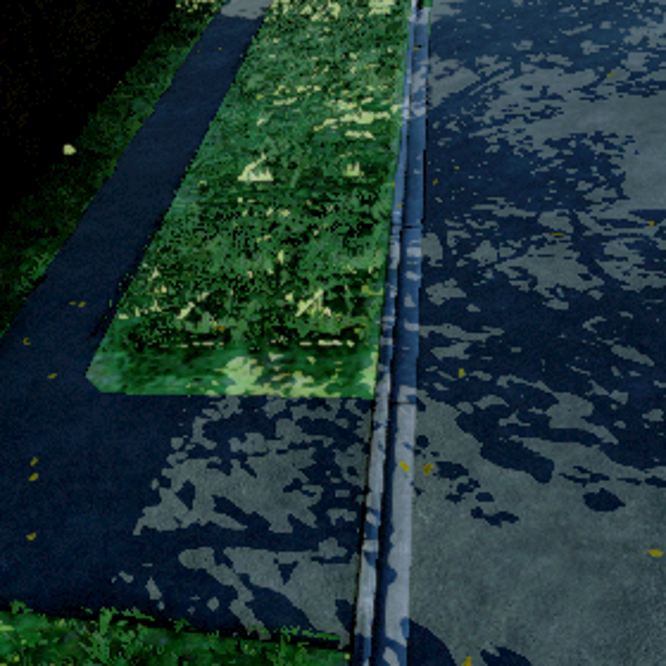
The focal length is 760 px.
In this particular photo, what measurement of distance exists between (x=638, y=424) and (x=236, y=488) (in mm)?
2945

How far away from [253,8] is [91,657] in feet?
47.5

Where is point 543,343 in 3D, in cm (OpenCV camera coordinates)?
(168, 12, 680)

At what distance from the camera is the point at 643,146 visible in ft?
30.3

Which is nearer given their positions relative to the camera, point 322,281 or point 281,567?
point 281,567

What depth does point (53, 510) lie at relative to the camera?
570 centimetres

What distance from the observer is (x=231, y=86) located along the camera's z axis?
500 inches

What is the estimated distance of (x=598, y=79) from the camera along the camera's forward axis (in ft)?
35.5

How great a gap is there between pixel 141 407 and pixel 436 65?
7.99 meters

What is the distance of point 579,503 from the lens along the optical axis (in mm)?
5454

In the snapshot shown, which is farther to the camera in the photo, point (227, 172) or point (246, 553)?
point (227, 172)

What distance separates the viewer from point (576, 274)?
24.7 feet

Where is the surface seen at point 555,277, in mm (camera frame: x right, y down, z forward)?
(1947, -478, 7529)

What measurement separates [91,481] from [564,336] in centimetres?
412

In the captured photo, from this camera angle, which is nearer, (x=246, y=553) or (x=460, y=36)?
(x=246, y=553)

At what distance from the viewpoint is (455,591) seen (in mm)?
4997

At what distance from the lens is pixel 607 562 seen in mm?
5069

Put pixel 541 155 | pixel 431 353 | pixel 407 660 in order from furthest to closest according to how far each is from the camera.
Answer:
1. pixel 541 155
2. pixel 431 353
3. pixel 407 660

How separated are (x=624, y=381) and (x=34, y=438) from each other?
15.9 feet

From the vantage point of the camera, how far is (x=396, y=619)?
16.0 feet

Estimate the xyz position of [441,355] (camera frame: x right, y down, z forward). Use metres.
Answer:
(0.87, 0.22, 6.87)

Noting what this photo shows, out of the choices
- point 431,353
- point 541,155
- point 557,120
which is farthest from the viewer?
point 557,120

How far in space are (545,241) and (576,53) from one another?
15.8 feet
